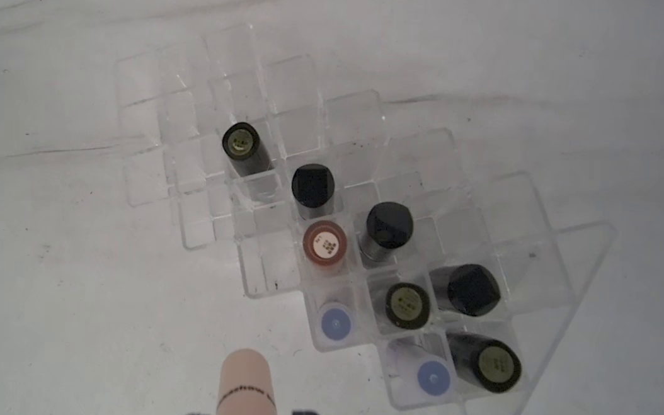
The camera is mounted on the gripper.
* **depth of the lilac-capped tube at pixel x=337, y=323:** 7.3 in.
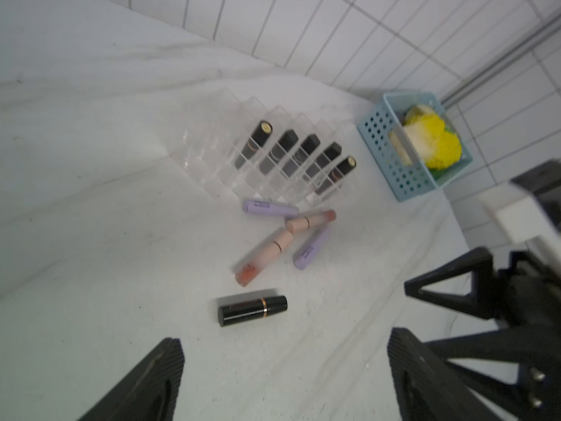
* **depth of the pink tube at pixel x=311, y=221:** 14.0 in.
